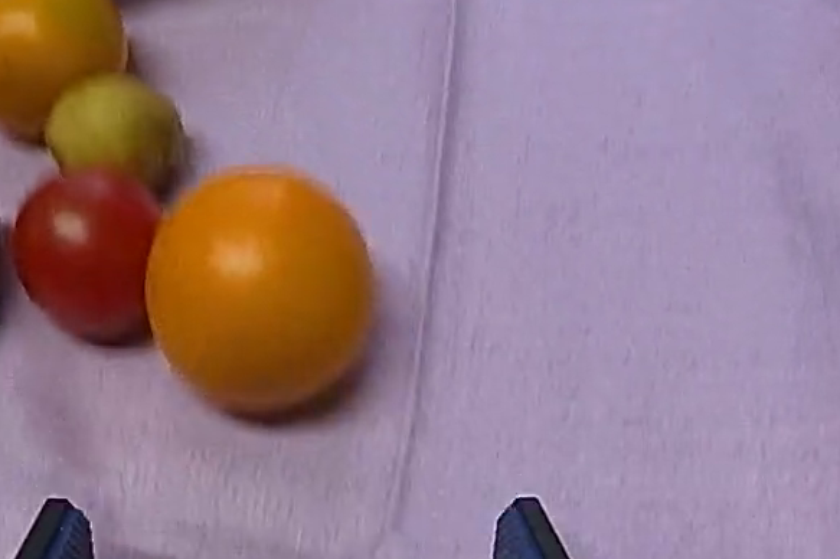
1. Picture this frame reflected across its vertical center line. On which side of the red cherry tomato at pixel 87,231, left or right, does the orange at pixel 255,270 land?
left
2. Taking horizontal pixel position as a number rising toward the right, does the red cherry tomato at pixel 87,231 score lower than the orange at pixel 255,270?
yes
